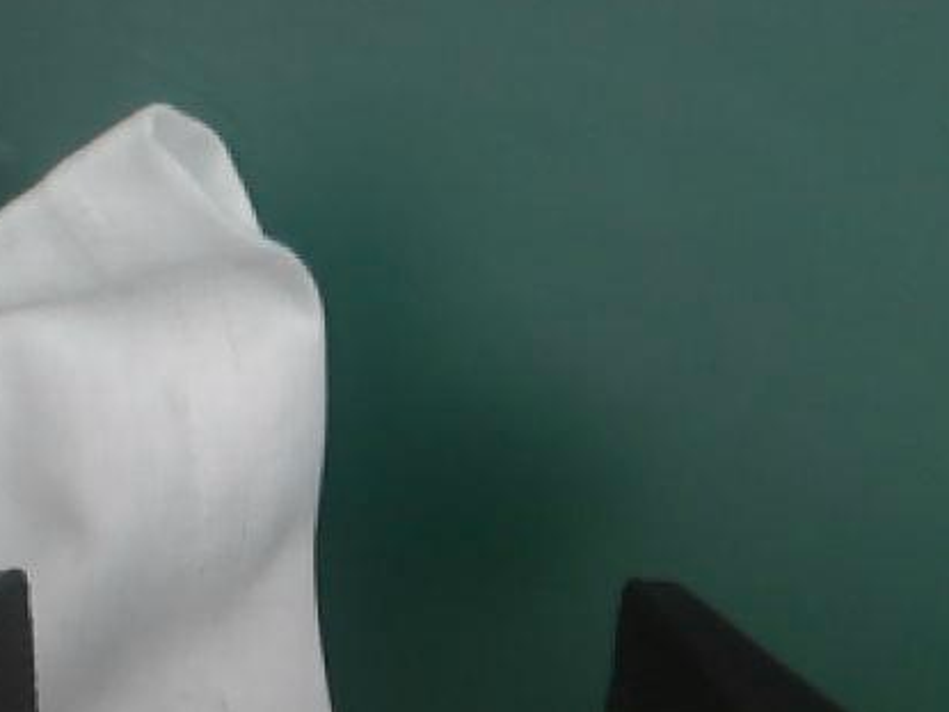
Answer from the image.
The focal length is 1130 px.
left/right shift for the white cloth located at (81, 406): 35 millimeters left.
up/down move to align with the white cloth located at (81, 406) (tool frame): 9 millimeters up.
the white cloth located at (81, 406) range from camera: 163 millimeters.
